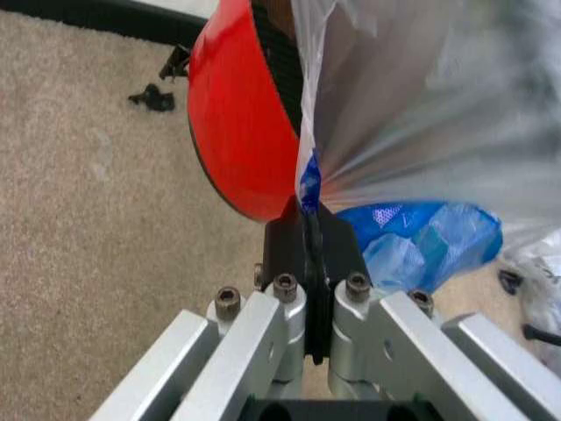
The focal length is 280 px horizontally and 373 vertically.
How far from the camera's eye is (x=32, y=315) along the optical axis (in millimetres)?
304

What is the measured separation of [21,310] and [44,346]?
0.038 meters

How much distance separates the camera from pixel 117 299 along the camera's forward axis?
34.6 cm

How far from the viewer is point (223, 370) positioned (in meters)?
0.063

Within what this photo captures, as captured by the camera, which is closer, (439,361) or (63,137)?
(439,361)

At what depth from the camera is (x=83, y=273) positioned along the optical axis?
33.8cm

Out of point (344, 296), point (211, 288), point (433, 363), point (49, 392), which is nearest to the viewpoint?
point (433, 363)

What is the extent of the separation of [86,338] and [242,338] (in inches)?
13.27

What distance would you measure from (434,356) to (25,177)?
1.464ft

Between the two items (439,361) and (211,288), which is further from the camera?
(211,288)

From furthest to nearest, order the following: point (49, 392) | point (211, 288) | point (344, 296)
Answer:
point (211, 288) → point (49, 392) → point (344, 296)

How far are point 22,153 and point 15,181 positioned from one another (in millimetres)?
30

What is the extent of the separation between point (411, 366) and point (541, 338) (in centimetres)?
90.1

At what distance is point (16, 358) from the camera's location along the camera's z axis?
0.944 ft

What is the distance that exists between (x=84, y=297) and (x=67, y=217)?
0.080m

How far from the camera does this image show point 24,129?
356 millimetres

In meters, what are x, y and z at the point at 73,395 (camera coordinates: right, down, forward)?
(-0.221, 0.144, 0.300)

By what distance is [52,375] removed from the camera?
0.973ft

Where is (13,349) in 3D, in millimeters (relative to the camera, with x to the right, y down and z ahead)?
(-274, 104, 289)

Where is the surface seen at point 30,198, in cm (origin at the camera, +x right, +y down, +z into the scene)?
(-30.0, -1.4, 33.7)

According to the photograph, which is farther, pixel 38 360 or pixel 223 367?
pixel 38 360

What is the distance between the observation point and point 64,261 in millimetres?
333

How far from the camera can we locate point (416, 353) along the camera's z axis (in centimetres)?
6.7
